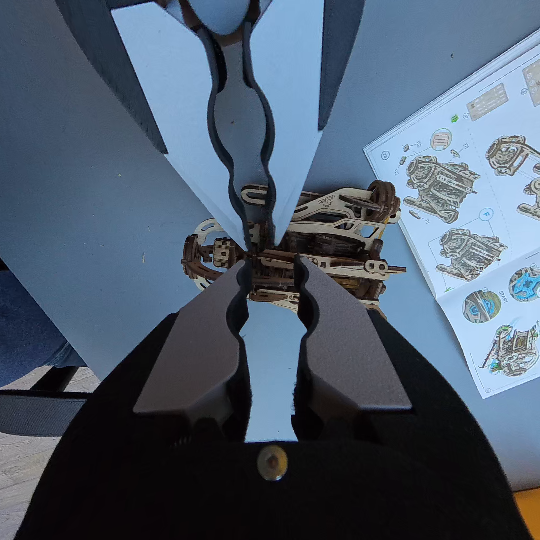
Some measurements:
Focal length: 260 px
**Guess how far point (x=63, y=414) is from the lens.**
43.9 cm

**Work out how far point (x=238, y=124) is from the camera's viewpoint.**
20.5 cm

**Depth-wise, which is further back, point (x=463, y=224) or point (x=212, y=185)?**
point (x=463, y=224)

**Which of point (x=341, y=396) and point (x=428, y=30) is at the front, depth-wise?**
point (x=341, y=396)

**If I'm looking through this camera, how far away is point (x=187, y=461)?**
4.9 cm

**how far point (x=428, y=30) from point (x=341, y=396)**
24.2 cm

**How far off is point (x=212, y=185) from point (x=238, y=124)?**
11.4 cm

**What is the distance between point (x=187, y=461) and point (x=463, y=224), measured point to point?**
25.6 cm

